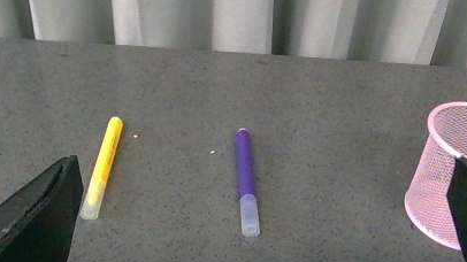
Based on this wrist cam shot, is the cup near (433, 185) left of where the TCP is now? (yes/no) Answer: no
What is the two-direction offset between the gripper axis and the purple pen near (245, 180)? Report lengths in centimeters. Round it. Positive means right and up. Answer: (2, -23)
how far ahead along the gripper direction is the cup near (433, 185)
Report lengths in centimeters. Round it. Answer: 21
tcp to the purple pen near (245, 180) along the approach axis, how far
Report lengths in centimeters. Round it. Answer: 25
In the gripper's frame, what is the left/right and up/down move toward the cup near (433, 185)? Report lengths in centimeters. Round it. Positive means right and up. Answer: (17, -20)
